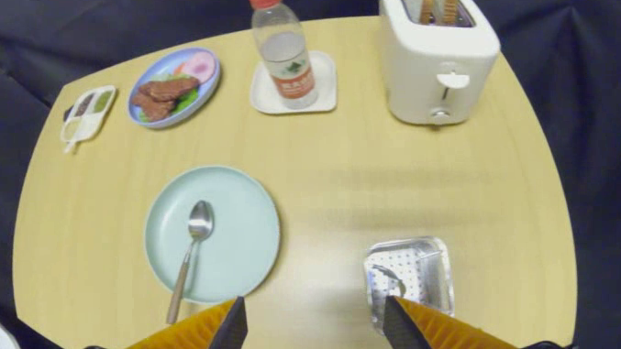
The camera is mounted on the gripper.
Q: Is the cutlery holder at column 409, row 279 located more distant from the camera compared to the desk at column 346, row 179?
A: no
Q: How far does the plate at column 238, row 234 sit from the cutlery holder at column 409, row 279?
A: roughly 22.3cm
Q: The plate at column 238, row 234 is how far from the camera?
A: roughly 37.2cm
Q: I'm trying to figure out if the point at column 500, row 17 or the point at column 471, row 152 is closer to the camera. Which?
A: the point at column 471, row 152
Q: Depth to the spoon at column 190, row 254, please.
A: roughly 35.5cm
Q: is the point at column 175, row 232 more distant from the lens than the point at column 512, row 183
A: yes
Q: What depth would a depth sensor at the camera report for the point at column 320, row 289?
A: roughly 32.7cm
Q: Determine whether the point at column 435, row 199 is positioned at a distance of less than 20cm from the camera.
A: no
